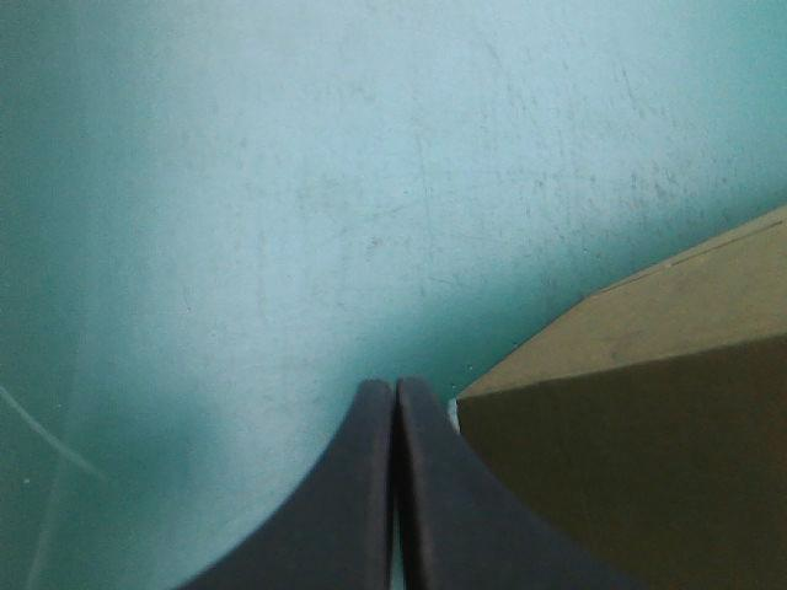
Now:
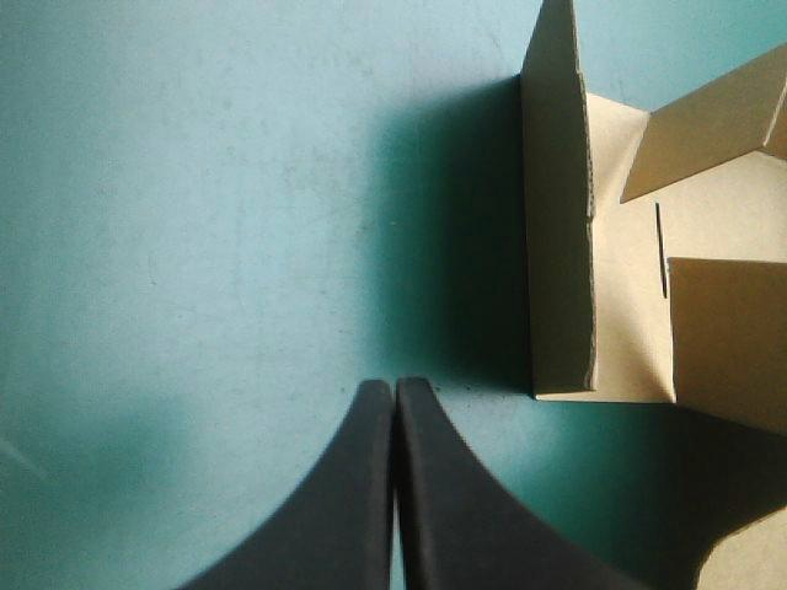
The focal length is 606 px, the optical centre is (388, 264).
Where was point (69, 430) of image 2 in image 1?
[125, 439]
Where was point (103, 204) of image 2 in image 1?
[141, 243]
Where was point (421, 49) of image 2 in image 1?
[420, 71]
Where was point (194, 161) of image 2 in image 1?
[217, 198]
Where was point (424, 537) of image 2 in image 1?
on the gripper
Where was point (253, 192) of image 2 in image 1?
[271, 220]
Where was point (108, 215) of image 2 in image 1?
[146, 252]
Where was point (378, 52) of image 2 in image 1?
[378, 79]
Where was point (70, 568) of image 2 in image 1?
[133, 556]
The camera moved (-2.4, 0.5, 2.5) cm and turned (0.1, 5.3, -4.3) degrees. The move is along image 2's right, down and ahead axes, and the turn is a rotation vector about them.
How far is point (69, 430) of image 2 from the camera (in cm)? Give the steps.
Match in image 1: (125, 439)
Lens distortion: small
Corrected for the turn = (125, 439) rotated by (-0.1, -5.3, 4.3) degrees = (42, 425)
Parallax in x = 42 - 69 = -27 px
Pixels from centre = 42 - 388 = -346 px
Depth = (focal length × move right - pixels from centre × move ahead) / parallax = (606 × (-2.4) - (-346) × 2.5) / (-27) = (-1454.4 - (-865)) / (-27) = -589.4 / (-27) = 21.8 cm
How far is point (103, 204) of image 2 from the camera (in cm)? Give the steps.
Match in image 1: (141, 243)
Lens distortion: small
Corrected for the turn = (141, 243) rotated by (-0.1, -5.3, 4.3) degrees = (75, 222)
Parallax in x = 75 - 103 = -28 px
Pixels from centre = 75 - 388 = -313 px
Depth = (focal length × move right - pixels from centre × move ahead) / parallax = (606 × (-2.4) - (-313) × 2.5) / (-28) = (-1454.4 - (-782.5)) / (-28) = -671.9 / (-28) = 24.0 cm
